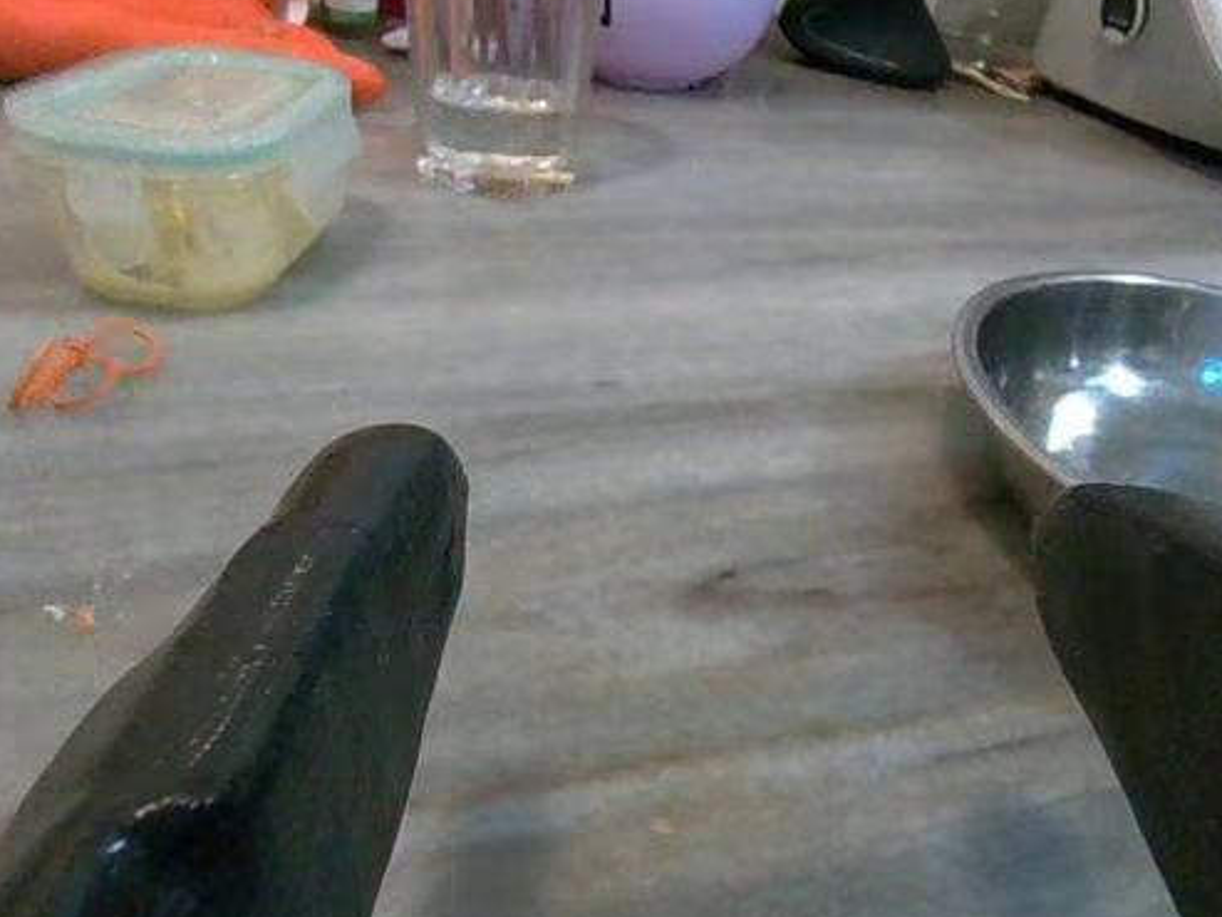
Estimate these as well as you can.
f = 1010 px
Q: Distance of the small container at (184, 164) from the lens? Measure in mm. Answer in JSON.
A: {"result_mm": 226}
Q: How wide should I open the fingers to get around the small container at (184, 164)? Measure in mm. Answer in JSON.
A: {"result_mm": 82}
